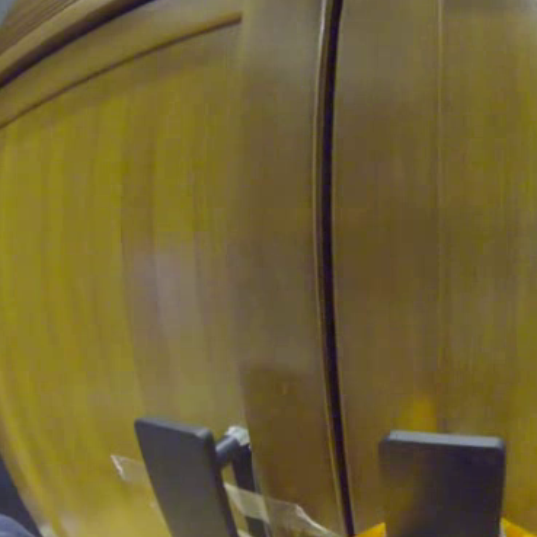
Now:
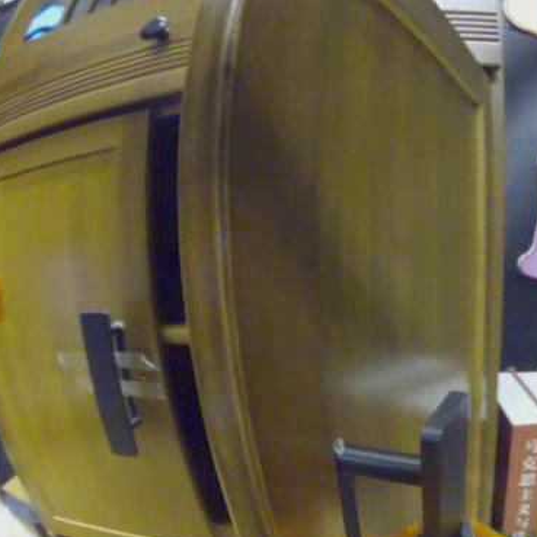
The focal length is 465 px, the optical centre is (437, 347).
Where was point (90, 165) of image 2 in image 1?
[181, 58]
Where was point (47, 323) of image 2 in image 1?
[84, 395]
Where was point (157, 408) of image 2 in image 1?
out of view
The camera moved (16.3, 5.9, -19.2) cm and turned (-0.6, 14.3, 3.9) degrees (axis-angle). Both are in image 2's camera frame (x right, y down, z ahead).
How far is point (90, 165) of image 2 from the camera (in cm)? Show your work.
Match in image 1: (181, 58)
Lens distortion: too large to triangulate
Depth by eye ≈ 27.5 cm
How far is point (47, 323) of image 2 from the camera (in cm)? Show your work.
Match in image 1: (84, 395)
Lens distortion: too large to triangulate
Depth by eye ≈ 31.1 cm
